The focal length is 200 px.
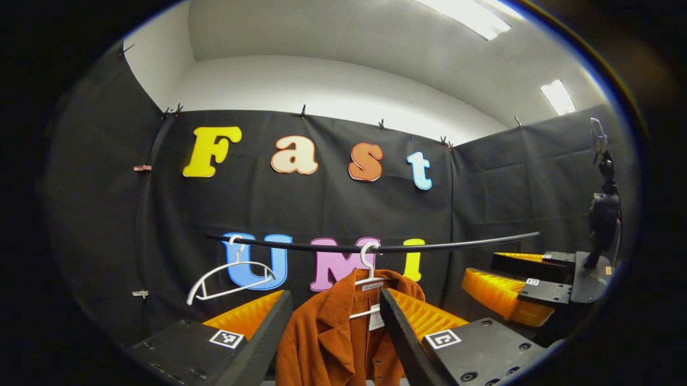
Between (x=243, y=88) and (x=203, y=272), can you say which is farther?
(x=243, y=88)

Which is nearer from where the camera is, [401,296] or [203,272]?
[401,296]

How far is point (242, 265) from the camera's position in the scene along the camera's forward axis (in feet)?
2.372

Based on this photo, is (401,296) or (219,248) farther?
(219,248)

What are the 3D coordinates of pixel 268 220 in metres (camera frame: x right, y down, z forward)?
(-0.331, 0.136, 0.815)

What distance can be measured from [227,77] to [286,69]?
567 mm

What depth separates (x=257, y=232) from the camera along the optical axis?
0.786 meters

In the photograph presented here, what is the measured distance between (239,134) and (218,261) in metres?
0.707

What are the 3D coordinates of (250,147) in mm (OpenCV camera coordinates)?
(-453, -256, 868)

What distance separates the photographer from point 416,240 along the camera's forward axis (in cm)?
101.9

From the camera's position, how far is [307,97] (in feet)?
4.689

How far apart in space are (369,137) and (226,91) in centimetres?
127.8

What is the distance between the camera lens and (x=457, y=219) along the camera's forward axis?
113.0cm

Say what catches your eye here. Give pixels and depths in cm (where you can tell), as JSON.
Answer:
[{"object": "white hanger", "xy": [363, 257]}, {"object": "black rail", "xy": [435, 246], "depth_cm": 35.6}]

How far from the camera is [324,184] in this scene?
3.099 feet

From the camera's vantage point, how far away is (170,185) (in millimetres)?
686

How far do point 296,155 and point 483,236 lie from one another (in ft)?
3.768

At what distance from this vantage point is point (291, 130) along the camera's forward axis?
966mm
